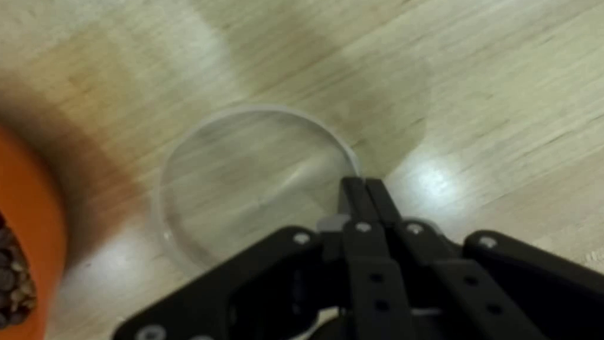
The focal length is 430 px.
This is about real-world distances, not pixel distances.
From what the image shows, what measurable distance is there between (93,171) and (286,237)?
8.3 cm

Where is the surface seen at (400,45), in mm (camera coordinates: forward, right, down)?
(147, 33, -42)

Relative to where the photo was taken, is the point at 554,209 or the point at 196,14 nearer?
the point at 196,14

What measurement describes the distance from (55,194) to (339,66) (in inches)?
4.26

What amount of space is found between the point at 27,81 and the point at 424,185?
0.478 feet

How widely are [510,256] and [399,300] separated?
42 mm

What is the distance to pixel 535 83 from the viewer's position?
0.155 m

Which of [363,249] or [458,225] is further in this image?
[458,225]

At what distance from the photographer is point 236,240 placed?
17.0 cm

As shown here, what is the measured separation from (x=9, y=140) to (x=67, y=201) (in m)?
0.032

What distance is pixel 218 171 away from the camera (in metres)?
0.159

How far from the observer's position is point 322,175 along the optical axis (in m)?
0.162

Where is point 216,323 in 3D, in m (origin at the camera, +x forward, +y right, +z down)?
(0.087, -0.017, 0.031)

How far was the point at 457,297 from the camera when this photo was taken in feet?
0.302

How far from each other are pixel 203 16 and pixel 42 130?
7.0 cm

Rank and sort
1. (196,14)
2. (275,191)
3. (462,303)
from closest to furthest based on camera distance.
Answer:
(462,303), (196,14), (275,191)

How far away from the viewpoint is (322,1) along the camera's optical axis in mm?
140

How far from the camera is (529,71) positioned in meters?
0.153

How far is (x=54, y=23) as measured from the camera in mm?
138

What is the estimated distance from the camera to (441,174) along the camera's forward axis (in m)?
0.165

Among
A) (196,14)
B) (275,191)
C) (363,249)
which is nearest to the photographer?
(363,249)

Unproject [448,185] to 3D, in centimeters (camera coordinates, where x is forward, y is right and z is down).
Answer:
(16.7, 5.6, 0.6)

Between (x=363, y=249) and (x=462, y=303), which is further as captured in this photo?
(x=363, y=249)
